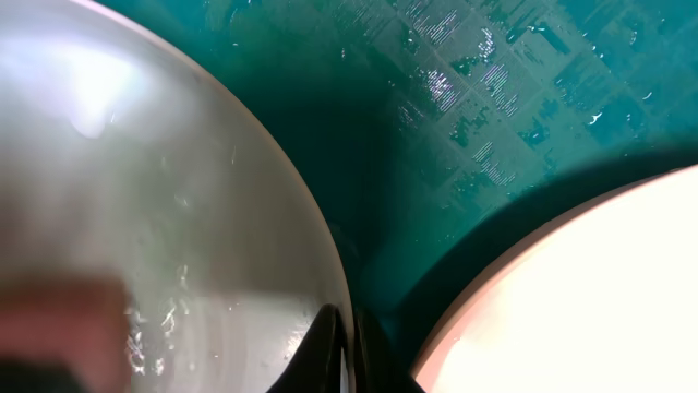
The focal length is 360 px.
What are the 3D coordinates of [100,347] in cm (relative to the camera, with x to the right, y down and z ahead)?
(-7.6, 4.7, 10.8)

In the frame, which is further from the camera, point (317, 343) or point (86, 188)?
point (86, 188)

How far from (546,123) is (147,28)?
0.339ft

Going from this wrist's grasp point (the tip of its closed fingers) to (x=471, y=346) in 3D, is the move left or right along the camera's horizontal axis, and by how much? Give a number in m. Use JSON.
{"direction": "right", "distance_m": 0.034}

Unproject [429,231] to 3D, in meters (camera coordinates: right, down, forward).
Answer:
(0.023, 0.010, 0.096)

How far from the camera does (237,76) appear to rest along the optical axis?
90mm

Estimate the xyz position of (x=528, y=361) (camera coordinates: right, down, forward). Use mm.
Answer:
(49, 45, 94)

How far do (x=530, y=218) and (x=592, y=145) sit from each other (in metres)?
0.023

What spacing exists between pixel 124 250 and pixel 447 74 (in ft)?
0.333

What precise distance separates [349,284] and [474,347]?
3.7 centimetres

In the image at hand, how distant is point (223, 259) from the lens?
0.100 m

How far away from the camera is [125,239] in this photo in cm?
10.1

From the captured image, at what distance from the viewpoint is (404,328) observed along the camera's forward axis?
0.335 ft

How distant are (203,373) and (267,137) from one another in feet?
0.247

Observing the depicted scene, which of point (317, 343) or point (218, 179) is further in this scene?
point (218, 179)

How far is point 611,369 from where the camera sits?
94mm

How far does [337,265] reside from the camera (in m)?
0.096

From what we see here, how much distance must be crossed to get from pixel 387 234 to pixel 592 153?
0.182 ft

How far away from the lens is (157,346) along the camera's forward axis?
10.7 centimetres

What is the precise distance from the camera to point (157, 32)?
0.089 metres

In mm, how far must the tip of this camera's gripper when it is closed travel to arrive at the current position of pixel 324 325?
18

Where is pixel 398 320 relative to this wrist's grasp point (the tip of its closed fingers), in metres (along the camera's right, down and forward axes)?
(0.015, 0.001, 0.007)

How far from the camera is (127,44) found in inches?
3.48
